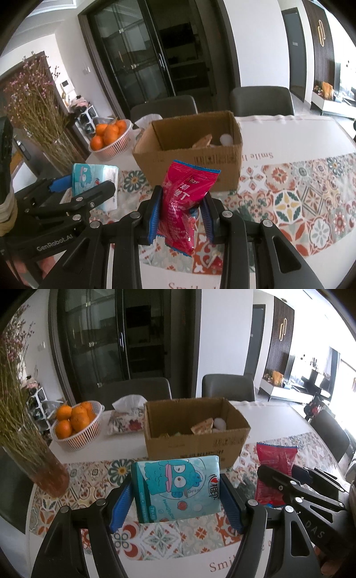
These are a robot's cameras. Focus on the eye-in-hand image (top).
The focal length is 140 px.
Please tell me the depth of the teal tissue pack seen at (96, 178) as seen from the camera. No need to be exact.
5 inches

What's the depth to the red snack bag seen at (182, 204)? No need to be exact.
4 inches

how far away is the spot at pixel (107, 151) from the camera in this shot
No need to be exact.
21 inches

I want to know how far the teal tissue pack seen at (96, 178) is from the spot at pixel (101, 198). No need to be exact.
1 inch

